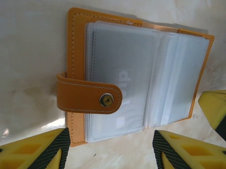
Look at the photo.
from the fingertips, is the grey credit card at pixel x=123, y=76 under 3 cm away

Nope

